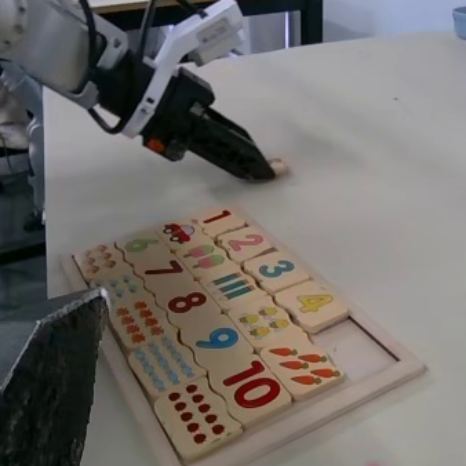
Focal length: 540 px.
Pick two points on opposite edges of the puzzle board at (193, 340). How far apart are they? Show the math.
Real size ≈ 12.4 cm
Opposite edges: (117, 380), (318, 277)
Size in the image = √((318 − 117)² + (380 − 277)²) = 226 px
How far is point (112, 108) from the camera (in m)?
0.389
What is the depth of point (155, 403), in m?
0.242
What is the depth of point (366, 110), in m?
0.536
